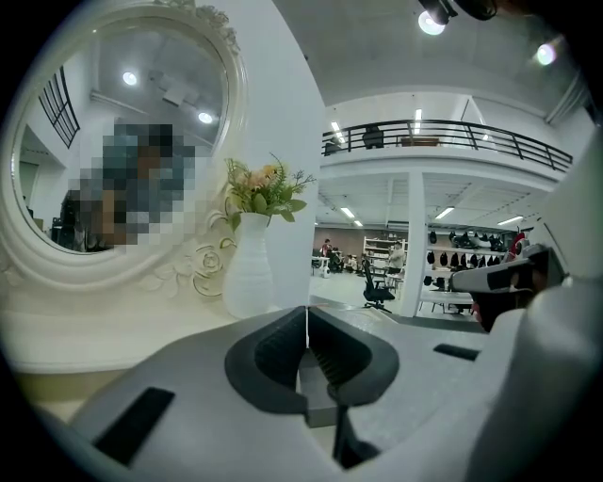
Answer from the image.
pixel x=409, y=168 vs pixel x=385, y=241 farther ... pixel x=385, y=241
measured depth of pixel x=364, y=115 ... 3.072 meters
pixel x=182, y=232 depth from viewpoint ... 0.208 meters
pixel x=202, y=137 distance to camera ... 0.236 meters
pixel x=235, y=194 range from camera ... 0.223 meters
pixel x=236, y=204 z distance from camera ... 0.242 meters
measured distance pixel x=202, y=137 to pixel x=182, y=232 ... 0.213 meters
